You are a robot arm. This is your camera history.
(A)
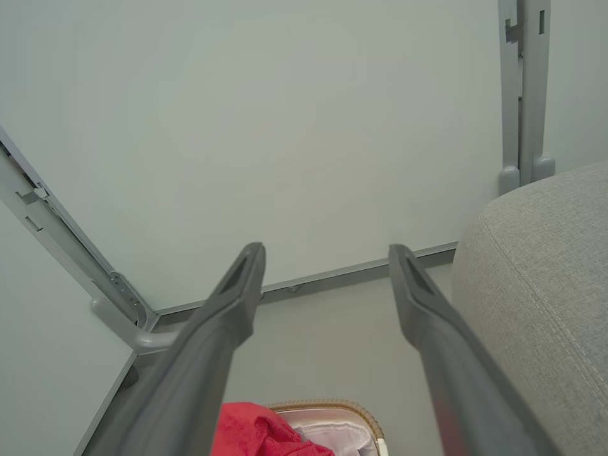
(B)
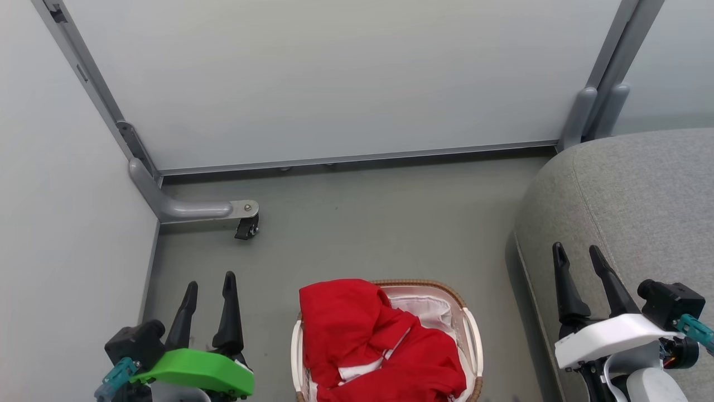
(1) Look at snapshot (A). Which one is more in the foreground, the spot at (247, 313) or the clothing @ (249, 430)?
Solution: Pretty sure it's the spot at (247, 313).
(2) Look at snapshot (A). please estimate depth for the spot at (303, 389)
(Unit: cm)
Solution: It's roughly 63.0 cm from the lens.
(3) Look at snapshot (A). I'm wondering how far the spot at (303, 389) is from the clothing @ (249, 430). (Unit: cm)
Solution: Roughly 25.4 cm.
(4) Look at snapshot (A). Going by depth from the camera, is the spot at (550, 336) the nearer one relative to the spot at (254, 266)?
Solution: no
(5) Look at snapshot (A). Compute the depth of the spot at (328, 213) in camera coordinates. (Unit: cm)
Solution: Around 69.9 cm.
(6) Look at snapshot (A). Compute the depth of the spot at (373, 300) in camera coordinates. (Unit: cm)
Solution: About 75.6 cm.
